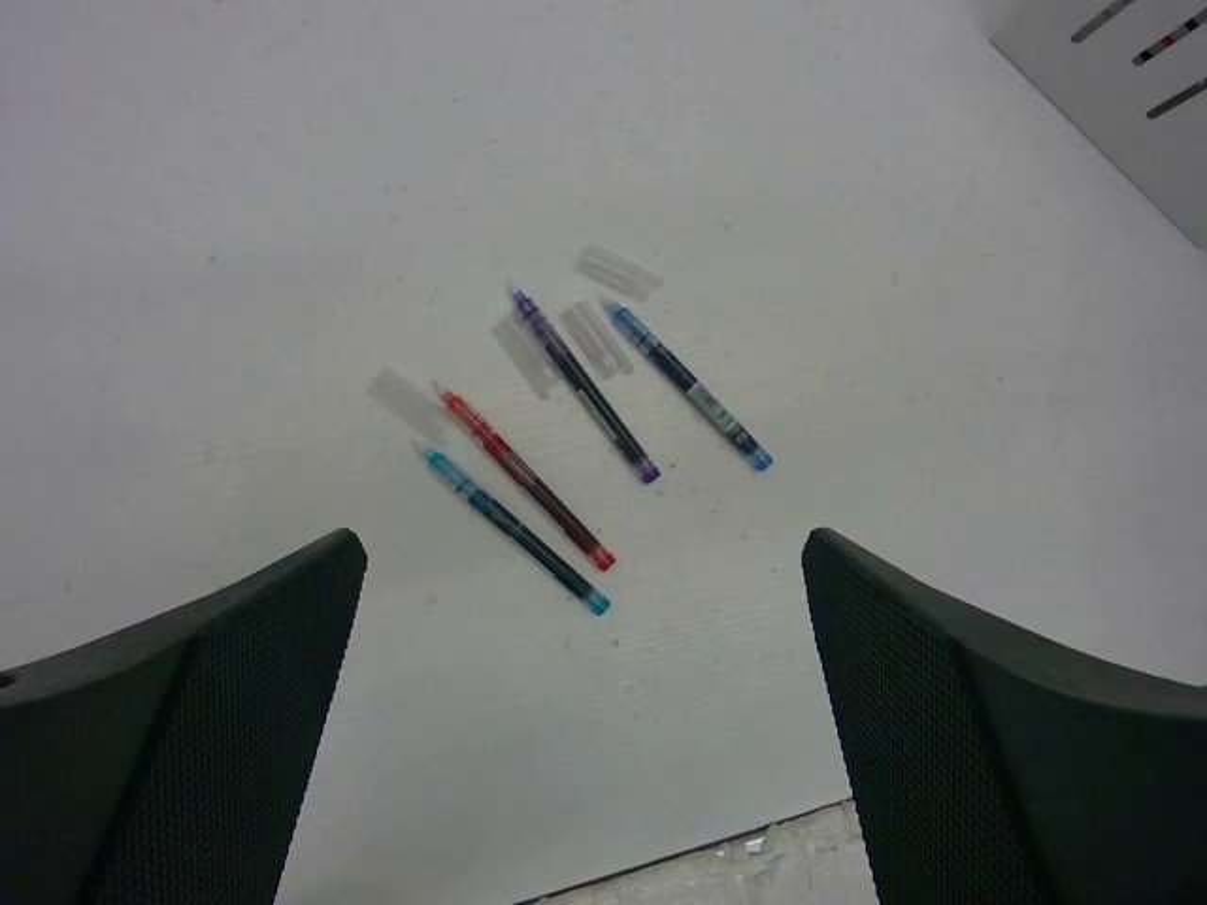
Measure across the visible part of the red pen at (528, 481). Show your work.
Real size ~ 12.0 cm
Edges: (438, 385), (608, 566)
Apparent size = sqrt((608 - 438)**2 + (566 - 385)**2) = 248 px
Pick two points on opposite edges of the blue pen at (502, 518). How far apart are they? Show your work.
Real size ~ 11.8 cm
Edges: (420, 446), (605, 609)
Apparent size = sqrt((605 - 420)**2 + (609 - 446)**2) = 247 px
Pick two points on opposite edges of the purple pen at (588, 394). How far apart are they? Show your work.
Real size ~ 11.7 cm
Edges: (512, 289), (651, 479)
Apparent size = sqrt((651 - 512)**2 + (479 - 289)**2) = 235 px
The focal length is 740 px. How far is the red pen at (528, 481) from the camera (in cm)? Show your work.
Depth = focal length * real size / apparent size = 740 * 12.0 / 248 = 35.8 cm
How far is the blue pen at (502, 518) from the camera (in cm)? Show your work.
Depth = focal length * real size / apparent size = 740 * 11.8 / 247 = 35.4 cm
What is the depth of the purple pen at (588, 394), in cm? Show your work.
Depth = focal length * real size / apparent size = 740 * 11.7 / 235 = 36.8 cm
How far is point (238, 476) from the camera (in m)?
0.333
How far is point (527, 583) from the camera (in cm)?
35.5
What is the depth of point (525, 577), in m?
0.355
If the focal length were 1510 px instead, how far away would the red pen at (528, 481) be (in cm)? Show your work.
Depth = focal length * real size / apparent size = 1510 * 12.0 / 248 = 73.1 cm
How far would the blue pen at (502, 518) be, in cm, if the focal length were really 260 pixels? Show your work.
Depth = focal length * real size / apparent size = 260 * 11.8 / 247 = 12.4 cm
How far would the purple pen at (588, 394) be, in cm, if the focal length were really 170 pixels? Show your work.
Depth = focal length * real size / apparent size = 170 * 11.7 / 235 = 8.5 cm
